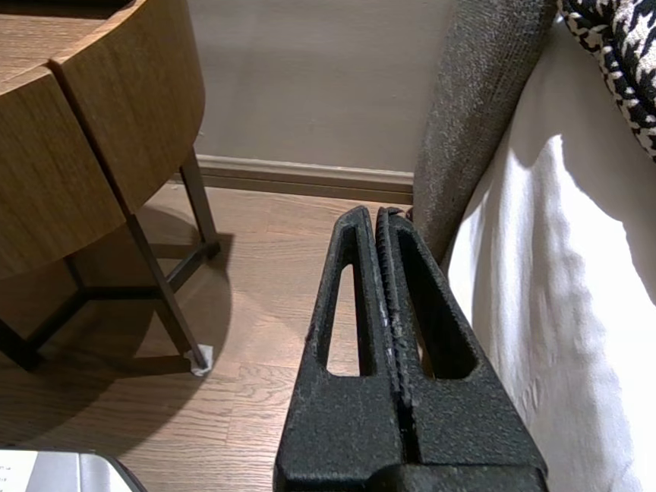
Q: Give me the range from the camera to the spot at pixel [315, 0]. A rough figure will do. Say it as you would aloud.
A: eighty centimetres
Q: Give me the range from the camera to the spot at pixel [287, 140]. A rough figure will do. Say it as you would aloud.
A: one hundred nine centimetres
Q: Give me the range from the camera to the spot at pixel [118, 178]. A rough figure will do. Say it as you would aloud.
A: forty-five centimetres
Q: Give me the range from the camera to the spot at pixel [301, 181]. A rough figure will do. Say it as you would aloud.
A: one hundred twenty-one centimetres
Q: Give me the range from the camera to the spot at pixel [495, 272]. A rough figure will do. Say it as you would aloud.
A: fifty-four centimetres
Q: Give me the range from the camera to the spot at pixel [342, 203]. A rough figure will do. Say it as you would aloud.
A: one hundred twenty-four centimetres
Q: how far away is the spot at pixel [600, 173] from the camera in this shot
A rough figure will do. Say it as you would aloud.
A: thirty-nine centimetres
